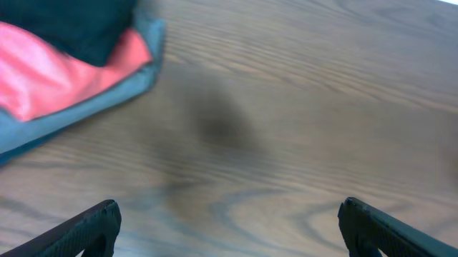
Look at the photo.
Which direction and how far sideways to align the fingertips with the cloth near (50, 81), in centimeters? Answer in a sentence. Relative to the jaws, the side-to-side position of the cloth near (50, 81) is 16.8 centimeters to the left.
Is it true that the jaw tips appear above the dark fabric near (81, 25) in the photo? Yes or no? No.
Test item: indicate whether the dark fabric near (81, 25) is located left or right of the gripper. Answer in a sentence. Relative to the end effector, the dark fabric near (81, 25) falls on the left.
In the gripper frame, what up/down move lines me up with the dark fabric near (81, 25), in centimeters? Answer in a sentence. The TCP, moving up or down in the gripper frame to center on the dark fabric near (81, 25), needs to go 6.5 centimeters up.
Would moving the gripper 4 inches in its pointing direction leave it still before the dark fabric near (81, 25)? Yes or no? Yes.
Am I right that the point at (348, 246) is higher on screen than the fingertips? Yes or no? No.
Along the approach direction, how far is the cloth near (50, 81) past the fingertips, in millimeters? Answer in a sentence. Counting only the direction the gripper points, the cloth near (50, 81) is ahead of the jaw tips by 141 millimeters.
